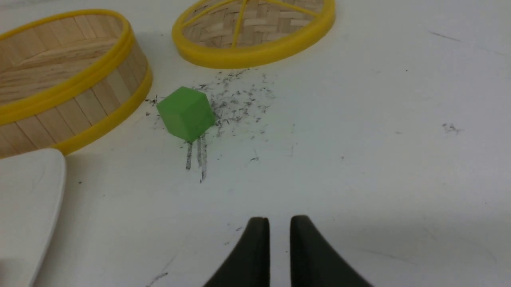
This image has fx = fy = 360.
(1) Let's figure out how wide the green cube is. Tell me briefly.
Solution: Just about 2.0 in.
